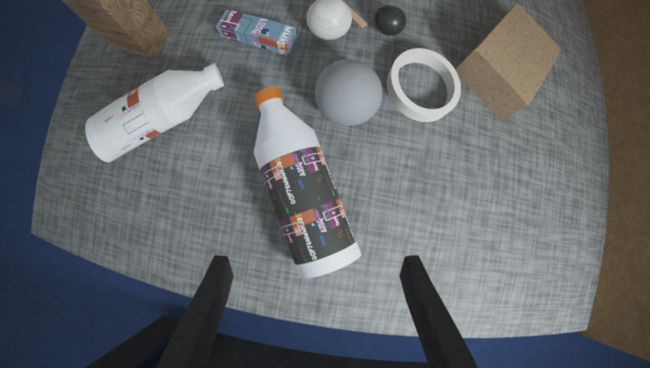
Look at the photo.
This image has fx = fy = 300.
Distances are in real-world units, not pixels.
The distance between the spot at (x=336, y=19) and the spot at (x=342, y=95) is 11 centimeters.
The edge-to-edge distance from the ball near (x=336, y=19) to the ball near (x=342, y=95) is 5 centimeters.
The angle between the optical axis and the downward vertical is 6 deg.
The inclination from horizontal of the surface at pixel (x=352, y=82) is 7 deg.
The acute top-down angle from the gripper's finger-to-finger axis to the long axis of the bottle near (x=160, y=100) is 24 deg.
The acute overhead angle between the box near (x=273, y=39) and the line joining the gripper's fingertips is 21 deg.
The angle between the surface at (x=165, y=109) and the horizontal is 45 deg.
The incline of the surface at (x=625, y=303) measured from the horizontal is 90 deg.
